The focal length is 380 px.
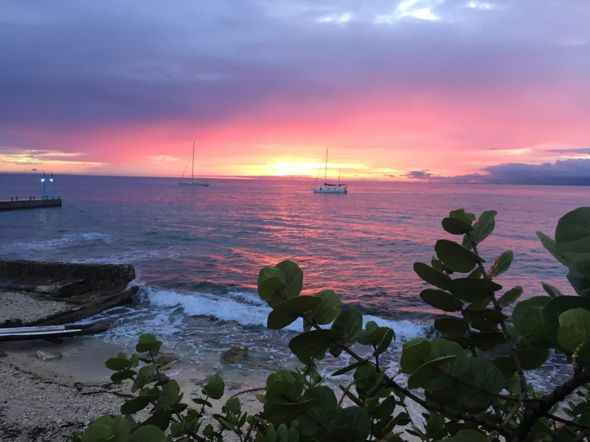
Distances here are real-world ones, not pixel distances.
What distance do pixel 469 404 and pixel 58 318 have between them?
14033mm

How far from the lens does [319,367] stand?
928cm

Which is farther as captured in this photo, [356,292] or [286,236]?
[286,236]

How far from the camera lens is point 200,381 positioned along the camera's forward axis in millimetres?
8859

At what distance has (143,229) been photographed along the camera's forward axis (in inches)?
1544

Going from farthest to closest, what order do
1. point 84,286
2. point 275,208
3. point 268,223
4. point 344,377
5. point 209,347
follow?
point 275,208 > point 268,223 > point 84,286 > point 209,347 > point 344,377

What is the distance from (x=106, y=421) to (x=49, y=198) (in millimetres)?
68088

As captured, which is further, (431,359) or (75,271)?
(75,271)

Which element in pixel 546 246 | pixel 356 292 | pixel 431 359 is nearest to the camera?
pixel 431 359

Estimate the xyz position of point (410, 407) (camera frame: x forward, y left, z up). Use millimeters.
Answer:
(7688, -2333, -3765)

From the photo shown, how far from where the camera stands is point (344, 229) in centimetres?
4175

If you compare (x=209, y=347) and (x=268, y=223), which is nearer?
(x=209, y=347)

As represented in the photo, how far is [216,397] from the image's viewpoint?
1.39 m

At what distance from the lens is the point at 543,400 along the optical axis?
25.6 inches

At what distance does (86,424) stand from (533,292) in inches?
779

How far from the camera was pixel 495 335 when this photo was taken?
3.34ft

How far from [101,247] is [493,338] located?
104 feet

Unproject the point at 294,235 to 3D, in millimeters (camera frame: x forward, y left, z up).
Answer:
(37250, 28, -1438)

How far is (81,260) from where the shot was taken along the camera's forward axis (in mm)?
23750

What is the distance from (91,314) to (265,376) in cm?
732

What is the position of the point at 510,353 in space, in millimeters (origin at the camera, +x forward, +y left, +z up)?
(844, -478, -294)

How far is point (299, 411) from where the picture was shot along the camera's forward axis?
767 mm

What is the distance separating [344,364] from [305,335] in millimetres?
9697
